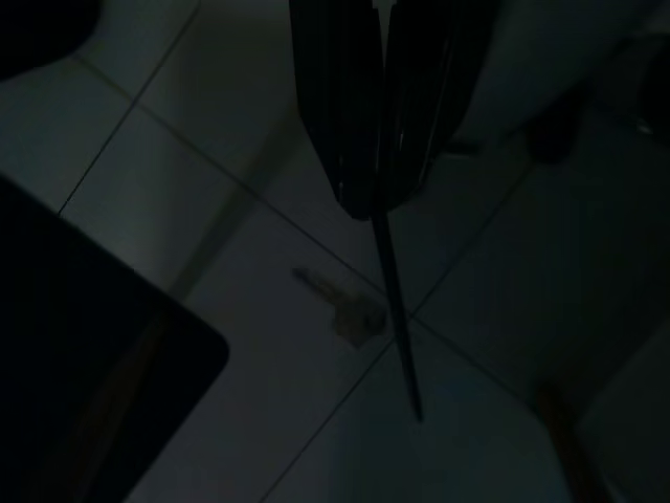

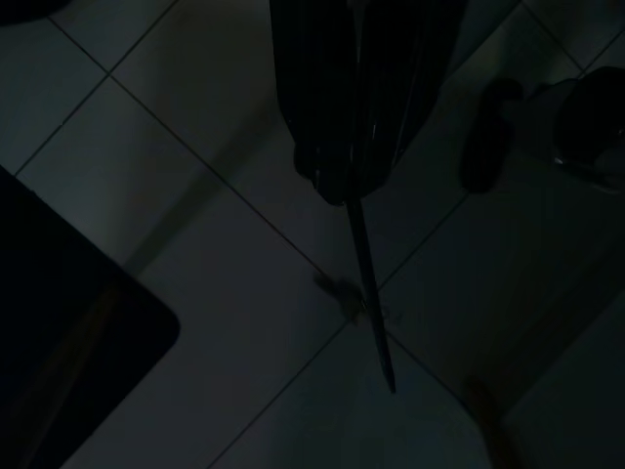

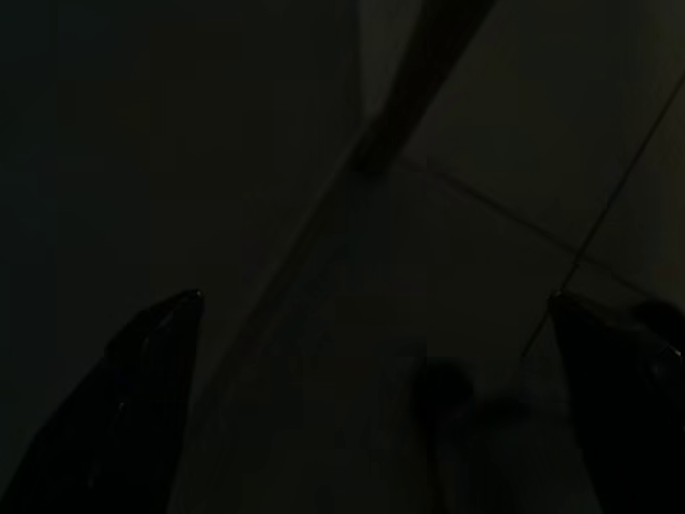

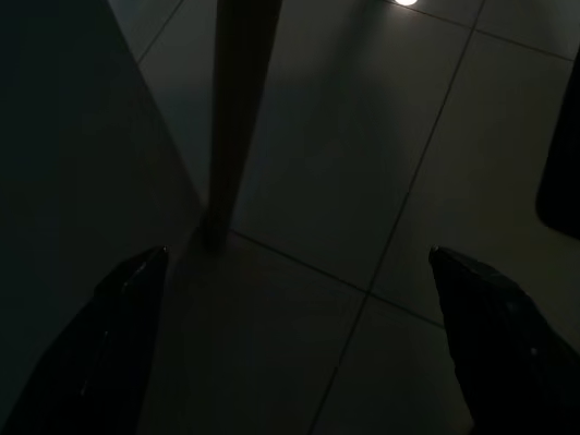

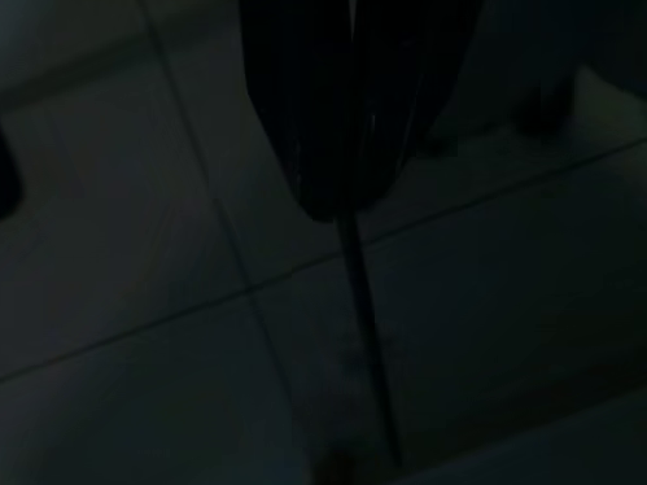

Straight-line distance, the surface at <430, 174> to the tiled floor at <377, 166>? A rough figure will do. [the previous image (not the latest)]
9 centimeters.
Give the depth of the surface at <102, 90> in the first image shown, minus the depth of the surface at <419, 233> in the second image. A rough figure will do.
11 centimeters.
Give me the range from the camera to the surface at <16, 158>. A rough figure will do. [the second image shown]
63 centimeters.
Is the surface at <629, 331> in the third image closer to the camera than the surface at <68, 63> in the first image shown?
Yes.
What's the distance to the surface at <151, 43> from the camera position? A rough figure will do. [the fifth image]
67 centimeters.
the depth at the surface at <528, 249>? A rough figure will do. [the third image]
68 centimeters.
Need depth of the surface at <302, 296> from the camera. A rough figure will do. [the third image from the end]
69 centimeters.
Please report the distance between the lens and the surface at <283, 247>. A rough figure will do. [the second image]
69 centimeters.
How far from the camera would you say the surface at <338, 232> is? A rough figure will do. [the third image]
70 centimeters.
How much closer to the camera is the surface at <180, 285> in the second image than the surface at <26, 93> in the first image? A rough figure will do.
12 centimeters.
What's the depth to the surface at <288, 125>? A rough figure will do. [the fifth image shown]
8 centimeters.
